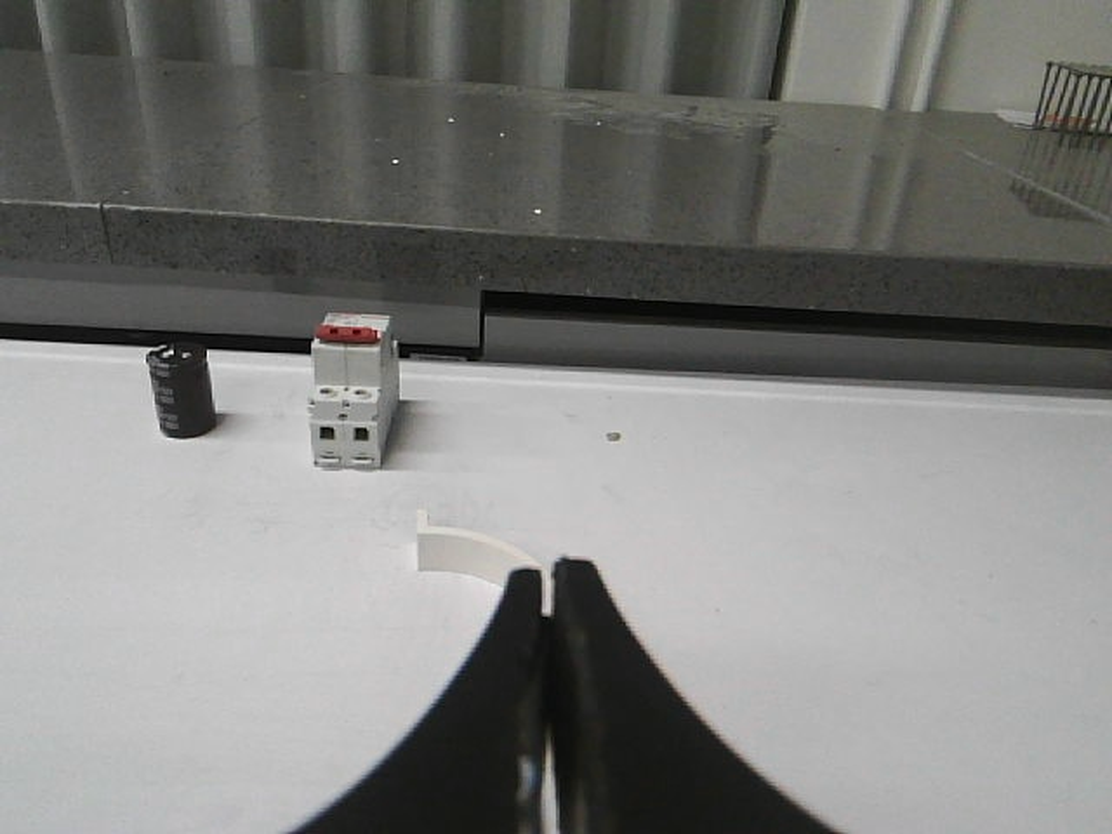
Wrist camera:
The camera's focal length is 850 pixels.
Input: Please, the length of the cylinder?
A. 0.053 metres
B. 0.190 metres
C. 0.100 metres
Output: A
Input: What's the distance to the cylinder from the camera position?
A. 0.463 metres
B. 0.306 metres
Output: A
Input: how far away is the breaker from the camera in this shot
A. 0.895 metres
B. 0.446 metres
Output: B
